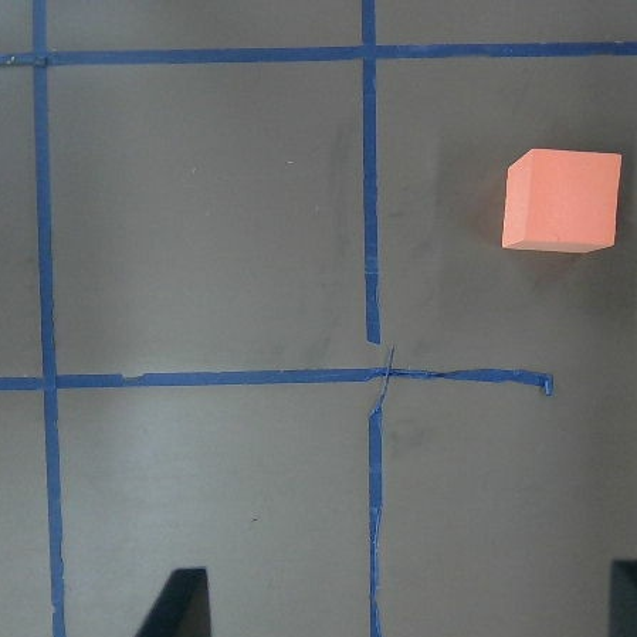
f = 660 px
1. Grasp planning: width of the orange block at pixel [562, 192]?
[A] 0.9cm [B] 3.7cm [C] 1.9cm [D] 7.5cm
D
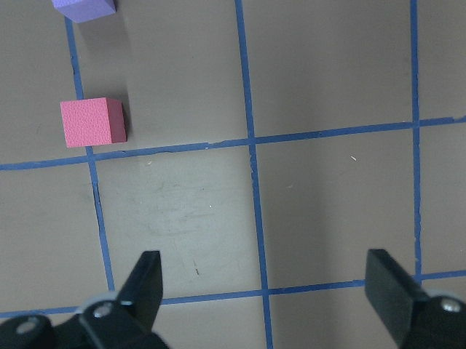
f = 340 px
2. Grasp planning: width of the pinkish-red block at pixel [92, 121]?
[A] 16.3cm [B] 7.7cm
B
